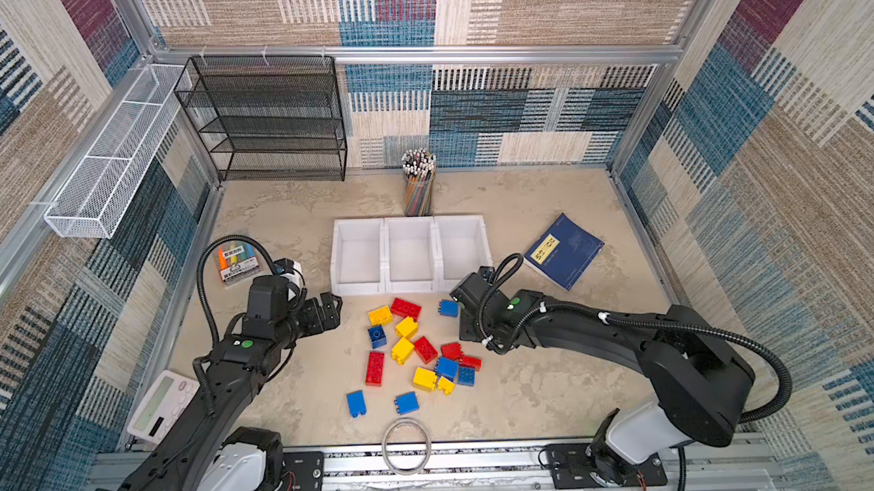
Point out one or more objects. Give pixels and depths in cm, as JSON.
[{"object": "yellow brick", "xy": [404, 348], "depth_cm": 87.1}, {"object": "red brick", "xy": [422, 347], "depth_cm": 88.4}, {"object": "yellow brick", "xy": [382, 317], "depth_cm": 93.2}, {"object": "dark blue brick", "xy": [377, 334], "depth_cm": 87.5}, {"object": "blue brick", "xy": [356, 403], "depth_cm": 81.8}, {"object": "small yellow brick", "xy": [443, 384], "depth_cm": 83.8}]
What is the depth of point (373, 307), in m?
0.952
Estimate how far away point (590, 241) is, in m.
1.054
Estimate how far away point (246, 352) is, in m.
0.588
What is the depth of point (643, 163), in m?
1.141
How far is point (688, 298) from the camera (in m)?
0.980
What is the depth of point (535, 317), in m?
0.602
